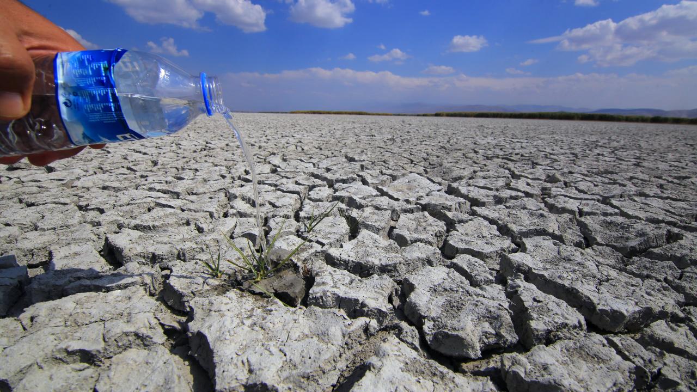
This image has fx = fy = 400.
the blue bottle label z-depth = 27.7 cm
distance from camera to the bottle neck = 32.6 cm
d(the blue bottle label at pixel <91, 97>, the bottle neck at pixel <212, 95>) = 8.4 cm
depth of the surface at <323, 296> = 32.4 cm
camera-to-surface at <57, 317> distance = 29.5 cm
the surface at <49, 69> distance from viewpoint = 27.4 cm
